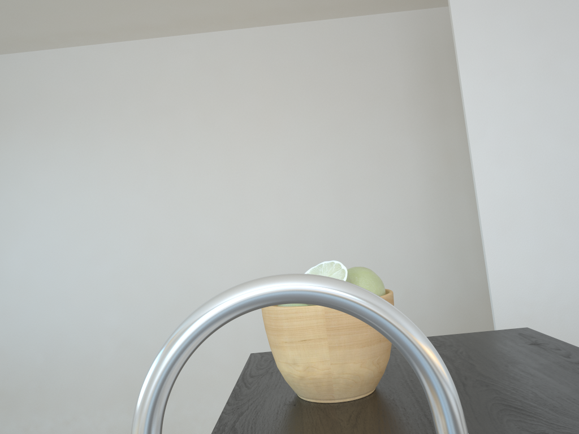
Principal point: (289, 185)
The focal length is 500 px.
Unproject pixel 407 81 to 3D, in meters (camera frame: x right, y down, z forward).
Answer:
(0.81, -0.71, 3.43)

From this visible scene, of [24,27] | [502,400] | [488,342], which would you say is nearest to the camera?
[502,400]

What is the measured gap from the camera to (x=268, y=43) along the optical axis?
349cm

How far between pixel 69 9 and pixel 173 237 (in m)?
1.55

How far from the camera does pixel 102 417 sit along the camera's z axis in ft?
10.6

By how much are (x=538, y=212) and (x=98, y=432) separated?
9.70ft

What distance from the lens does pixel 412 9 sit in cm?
348

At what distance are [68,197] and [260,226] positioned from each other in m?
1.33

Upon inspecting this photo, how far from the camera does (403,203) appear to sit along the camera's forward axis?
334 centimetres

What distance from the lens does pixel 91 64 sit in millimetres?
3519

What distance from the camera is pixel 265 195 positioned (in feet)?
11.1

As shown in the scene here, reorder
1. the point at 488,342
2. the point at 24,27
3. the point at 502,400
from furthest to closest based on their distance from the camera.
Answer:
the point at 24,27 > the point at 488,342 > the point at 502,400

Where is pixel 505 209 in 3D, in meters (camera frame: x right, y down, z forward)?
(0.85, 0.09, 1.97)

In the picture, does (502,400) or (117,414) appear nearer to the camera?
(502,400)

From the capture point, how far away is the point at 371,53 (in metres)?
3.46

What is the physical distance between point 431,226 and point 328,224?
68 centimetres

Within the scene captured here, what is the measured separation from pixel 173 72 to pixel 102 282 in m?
1.51

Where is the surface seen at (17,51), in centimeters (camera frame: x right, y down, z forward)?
(-191, -94, 351)

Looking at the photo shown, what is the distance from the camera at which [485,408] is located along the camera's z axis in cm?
63

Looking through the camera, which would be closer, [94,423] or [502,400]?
[502,400]

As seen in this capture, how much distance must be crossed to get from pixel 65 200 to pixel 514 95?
285 cm

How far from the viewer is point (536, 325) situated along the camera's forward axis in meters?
1.92

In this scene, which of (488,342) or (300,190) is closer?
(488,342)
